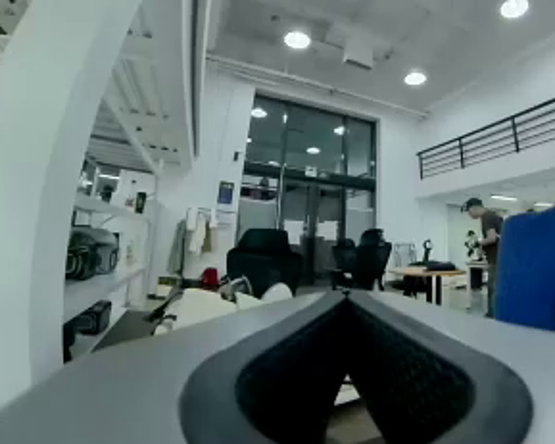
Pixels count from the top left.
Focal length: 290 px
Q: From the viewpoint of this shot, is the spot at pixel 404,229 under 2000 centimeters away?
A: yes
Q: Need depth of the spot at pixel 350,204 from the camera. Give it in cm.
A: 682
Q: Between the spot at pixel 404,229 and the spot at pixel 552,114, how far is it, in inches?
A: 165
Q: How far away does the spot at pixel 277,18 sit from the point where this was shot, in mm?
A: 5250
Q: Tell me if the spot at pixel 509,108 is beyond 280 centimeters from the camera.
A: yes
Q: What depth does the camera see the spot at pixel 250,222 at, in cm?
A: 630
